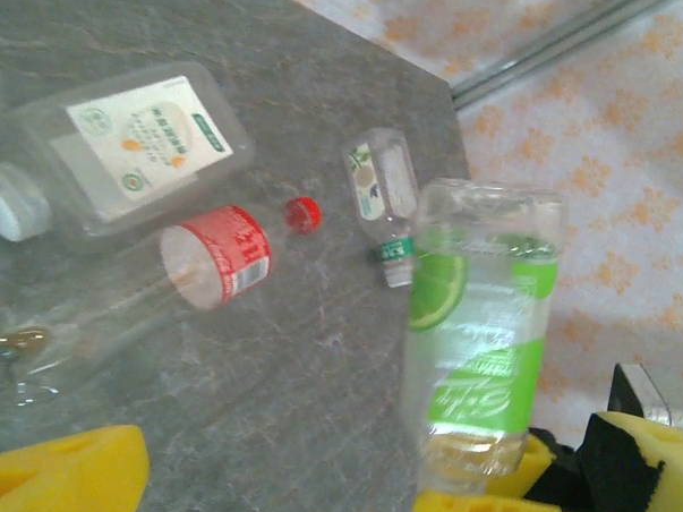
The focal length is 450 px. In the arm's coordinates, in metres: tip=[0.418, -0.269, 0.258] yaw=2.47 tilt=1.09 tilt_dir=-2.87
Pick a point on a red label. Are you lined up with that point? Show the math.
Red label: pixel (235, 240)
Going straight down, the gripper lands at: (46, 433)
Error right in the picture ≈ 0.068 m
Error up in the picture ≈ 0.120 m
Picture right, in the arm's axes = (cos(yaw), sin(yaw)) = (cos(2.47), sin(2.47)) = (-0.783, 0.622)
Picture up, in the arm's axes = (-sin(yaw), cos(yaw)) = (-0.622, -0.783)
Move = error right × picture right + error up × picture up = 0.068 × (-0.783, 0.622) + 0.120 × (-0.622, -0.783) = (-0.128, -0.052) m
Goal = tip + move = (0.418, -0.269) + (-0.128, -0.052) = (0.290, -0.321) m
Length of the move = √((-0.128)² + (-0.052)²) = 0.138 m
Lined up (within 0.02 m)? 0.138 ≥ 0.02, so no
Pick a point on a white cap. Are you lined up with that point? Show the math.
White cap: pixel (24, 204)
Going straight down, the gripper lands at: (46, 433)
Error right in the picture ≈ -0.043 m
Error up in the picture ≈ 0.112 m
Picture right, in the arm's axes = (cos(yaw), sin(yaw)) = (cos(2.47), sin(2.47)) = (-0.783, 0.622)
Picture up, in the arm's axes = (-sin(yaw), cos(yaw)) = (-0.622, -0.783)
Move = error right × picture right + error up × picture up = -0.043 × (-0.783, 0.622) + 0.112 × (-0.622, -0.783) = (-0.036, -0.114) m
Goal = tip + move = (0.418, -0.269) + (-0.036, -0.114) = (0.382, -0.383) m
Length of the move = √((-0.036)² + (-0.114)²) = 0.120 m
Lined up (within 0.02 m)? 0.120 ≥ 0.02, so no
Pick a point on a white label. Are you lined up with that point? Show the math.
White label: pixel (152, 134)
Going straight down, the gripper lands at: (46, 433)
Error right in the picture ≈ 0.009 m
Error up in the picture ≈ 0.177 m
Picture right, in the arm's axes = (cos(yaw), sin(yaw)) = (cos(2.47), sin(2.47)) = (-0.783, 0.622)
Picture up, in the arm's axes = (-sin(yaw), cos(yaw)) = (-0.622, -0.783)
Move = error right × picture right + error up × picture up = 0.009 × (-0.783, 0.622) + 0.177 × (-0.622, -0.783) = (-0.117, -0.133) m
Goal = tip + move = (0.418, -0.269) + (-0.117, -0.133) = (0.301, -0.402) m
Length of the move = √((-0.117)² + (-0.133)²) = 0.177 m
Lined up (within 0.02 m)? 0.177 ≥ 0.02, so no
